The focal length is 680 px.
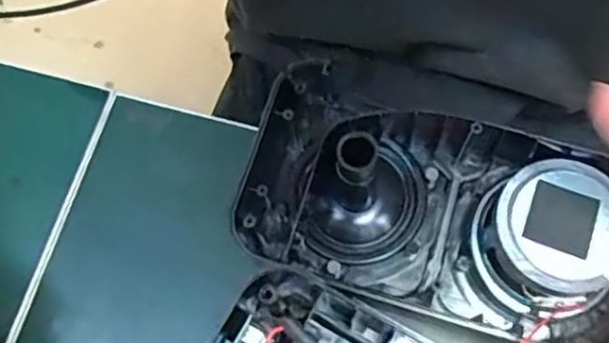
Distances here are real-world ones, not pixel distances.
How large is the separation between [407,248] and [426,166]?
40 mm

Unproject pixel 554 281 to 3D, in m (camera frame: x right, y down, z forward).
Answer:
(0.099, 0.043, 0.267)

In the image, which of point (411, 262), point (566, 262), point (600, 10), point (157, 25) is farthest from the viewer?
point (157, 25)

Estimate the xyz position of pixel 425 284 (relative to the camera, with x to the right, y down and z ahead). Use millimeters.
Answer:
(55, 51, 307)

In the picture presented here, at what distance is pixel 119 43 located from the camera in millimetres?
1251

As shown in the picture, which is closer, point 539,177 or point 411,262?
point 539,177

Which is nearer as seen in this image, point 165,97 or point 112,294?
point 112,294

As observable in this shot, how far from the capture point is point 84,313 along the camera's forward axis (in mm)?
311

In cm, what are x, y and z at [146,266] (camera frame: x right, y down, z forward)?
(-7.4, 4.4, 32.0)

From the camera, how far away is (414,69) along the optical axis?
453 mm

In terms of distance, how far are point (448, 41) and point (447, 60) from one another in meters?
0.016

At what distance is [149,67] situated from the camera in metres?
1.267

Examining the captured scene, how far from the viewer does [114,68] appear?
126.2 centimetres

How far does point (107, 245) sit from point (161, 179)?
4.0 centimetres

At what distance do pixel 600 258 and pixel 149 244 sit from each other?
0.198 meters

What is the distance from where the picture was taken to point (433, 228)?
314 mm

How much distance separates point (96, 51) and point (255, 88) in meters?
0.819

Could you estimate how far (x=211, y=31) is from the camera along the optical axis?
49.15 inches

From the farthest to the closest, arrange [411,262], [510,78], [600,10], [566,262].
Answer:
[510,78] > [600,10] > [411,262] > [566,262]

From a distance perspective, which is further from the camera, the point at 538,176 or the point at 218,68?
the point at 218,68

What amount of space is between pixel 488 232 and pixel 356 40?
0.195m

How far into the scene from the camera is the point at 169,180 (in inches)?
13.13

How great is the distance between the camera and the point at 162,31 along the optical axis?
1246mm
